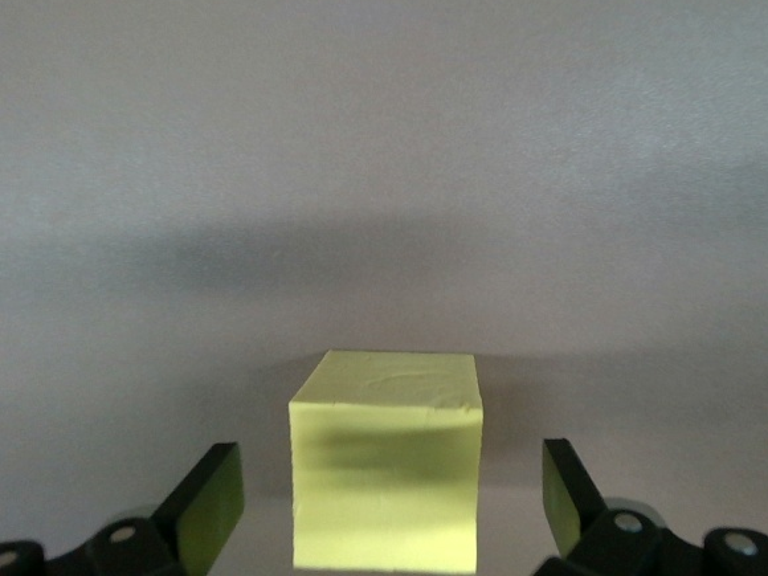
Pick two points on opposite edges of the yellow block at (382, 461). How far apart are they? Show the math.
Physical size: about 6.0 cm
Edges: (293, 459), (478, 464)
Size in pixels = sqrt((478 - 293)^2 + (464 - 459)^2) = 185 px
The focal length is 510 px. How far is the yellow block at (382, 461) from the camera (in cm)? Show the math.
Depth = focal length * physical size / size in pixels = 510 * 6.0 / 185 = 16.5 cm
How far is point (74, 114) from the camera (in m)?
0.218
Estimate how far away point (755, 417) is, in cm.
21.9
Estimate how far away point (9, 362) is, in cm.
23.3
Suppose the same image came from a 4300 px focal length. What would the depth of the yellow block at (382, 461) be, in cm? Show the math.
Depth = focal length * physical size / size in pixels = 4300 * 6.0 / 185 = 139.5 cm
